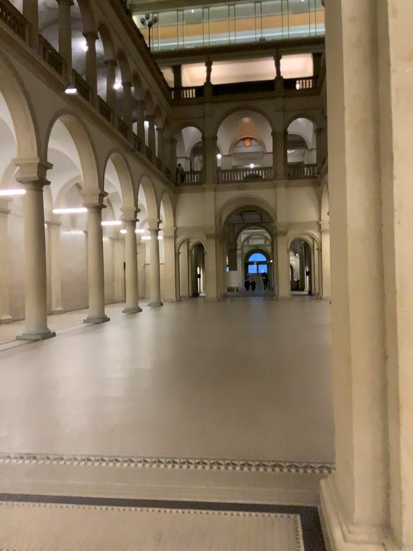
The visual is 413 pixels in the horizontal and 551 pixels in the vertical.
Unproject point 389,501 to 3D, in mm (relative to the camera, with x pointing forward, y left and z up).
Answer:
(2189, -879, -1109)

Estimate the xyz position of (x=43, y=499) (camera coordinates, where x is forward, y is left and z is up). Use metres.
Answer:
(3.25, 1.15, -1.63)

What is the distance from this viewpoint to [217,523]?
288cm

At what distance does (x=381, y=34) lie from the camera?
214 centimetres

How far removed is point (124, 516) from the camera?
2992 mm

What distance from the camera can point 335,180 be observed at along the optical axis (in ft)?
7.89

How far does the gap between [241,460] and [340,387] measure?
5.66ft

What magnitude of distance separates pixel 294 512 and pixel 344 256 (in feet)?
5.79

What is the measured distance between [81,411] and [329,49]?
4.21 metres

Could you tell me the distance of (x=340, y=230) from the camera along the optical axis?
242cm

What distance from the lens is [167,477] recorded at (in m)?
3.56

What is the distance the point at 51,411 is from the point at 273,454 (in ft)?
8.11

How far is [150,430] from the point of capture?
456 centimetres

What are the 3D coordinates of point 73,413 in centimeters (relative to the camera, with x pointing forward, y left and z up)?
(495, 143, -155)

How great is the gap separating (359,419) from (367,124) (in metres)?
1.48

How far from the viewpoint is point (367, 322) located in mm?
2318

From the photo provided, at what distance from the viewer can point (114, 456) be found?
4.00 metres
